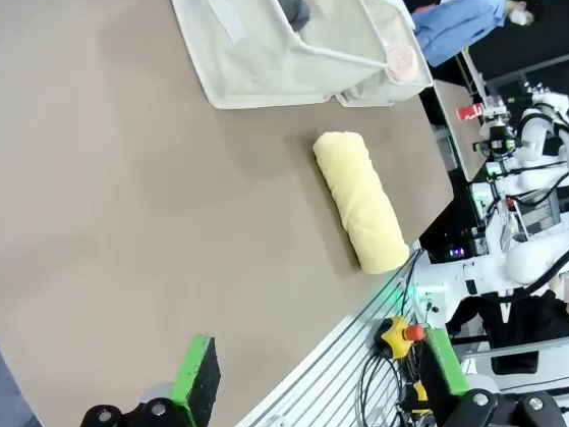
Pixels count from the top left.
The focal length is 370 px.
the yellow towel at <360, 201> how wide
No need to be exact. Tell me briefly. The width of the yellow towel at <360, 201> is 7 cm.
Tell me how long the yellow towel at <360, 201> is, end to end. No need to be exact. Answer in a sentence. The maximum extent of the yellow towel at <360, 201> is roughly 22 cm.
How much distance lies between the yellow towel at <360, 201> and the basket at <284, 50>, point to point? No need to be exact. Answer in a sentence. The Euclidean distance from the yellow towel at <360, 201> to the basket at <284, 50> measures 25 cm.
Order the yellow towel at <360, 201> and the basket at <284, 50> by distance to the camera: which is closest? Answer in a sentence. Of the yellow towel at <360, 201> and the basket at <284, 50>, the one in front from the camera's view is the basket.
